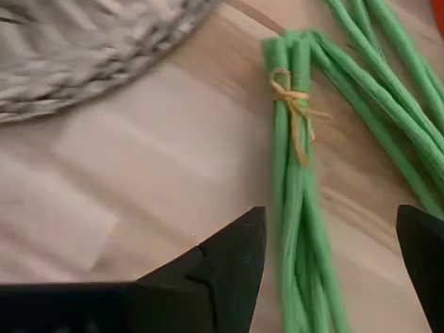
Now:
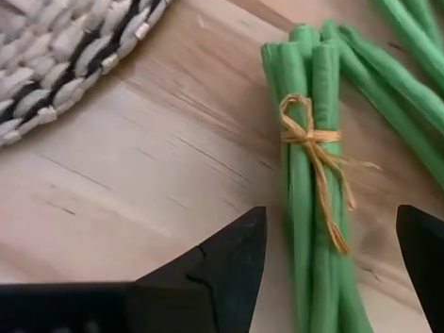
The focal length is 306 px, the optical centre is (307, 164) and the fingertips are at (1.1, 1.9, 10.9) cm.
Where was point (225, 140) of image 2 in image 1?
[235, 102]
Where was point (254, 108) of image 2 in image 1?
[254, 81]
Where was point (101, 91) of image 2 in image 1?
[156, 66]
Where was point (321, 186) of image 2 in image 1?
[294, 126]
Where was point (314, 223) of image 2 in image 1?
[288, 151]
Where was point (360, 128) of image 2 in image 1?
[325, 99]
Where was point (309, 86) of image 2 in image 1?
[290, 64]
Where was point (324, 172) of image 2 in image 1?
[296, 117]
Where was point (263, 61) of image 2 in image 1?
[262, 50]
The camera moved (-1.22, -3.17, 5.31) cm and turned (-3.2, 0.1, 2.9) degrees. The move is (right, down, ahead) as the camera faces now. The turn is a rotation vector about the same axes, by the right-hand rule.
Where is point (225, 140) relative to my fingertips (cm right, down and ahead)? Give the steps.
Same point in image 1: (235, 102)
Lens distortion: small
Corrected for the turn = (235, 102) rotated by (3.2, -0.1, -2.9) degrees = (230, 88)
Disparity in y = 88 − 140 = -52 px
Pixels from centre = 88 − 164 = -76 px
Depth = (focal length × move down − pixels from centre × move ahead) / disparity = (306 × (-3.17) − (-76) × 5.31) / (-52) = (-970.02 − (-403.56)) / (-52) = -566.46 / (-52) = 10.9 cm
Right of the camera = (x − centre x) × depth / focal length = (225 − 307) × 10.9 / 306 = -2.9 cm
Down from the camera = (y − centre y) × depth / focal length = (140 − 164) × 10.9 / 306 = -0.9 cm
Offset = (right, down, depth) − fingertips = (-2.9, -0.9, 10.9) − (1.1, 1.9, 10.9) = (-4.0, -2.8, 0.0) cm
Between the fingers? no
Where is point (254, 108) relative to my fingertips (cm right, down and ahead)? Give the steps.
Same point in image 1: (254, 81)
Lens distortion: small
Corrected for the turn = (254, 81) rotated by (3.2, -0.1, -2.9) degrees = (248, 65)
Disparity in y = 65 − 108 = -43 px
Pixels from centre = 65 − 164 = -99 px
Depth = (focal length × move down − pixels from centre × move ahead) / disparity = (306 × (-3.17) − (-99) × 5.31) / (-43) = (-970.02 − (-525.69)) / (-43) = -444.33 / (-43) = 10.3 cm
Right of the camera = (x − centre x) × depth / focal length = (254 − 307) × 10.3 / 306 = -1.8 cm
Down from the camera = (y − centre y) × depth / focal length = (108 − 164) × 10.3 / 306 = -1.9 cm
Offset = (right, down, depth) − fingertips = (-1.8, -1.9, 10.3) − (1.1, 1.9, 10.9) = (-2.9, -3.8, -0.6) cm
Between the fingers? no
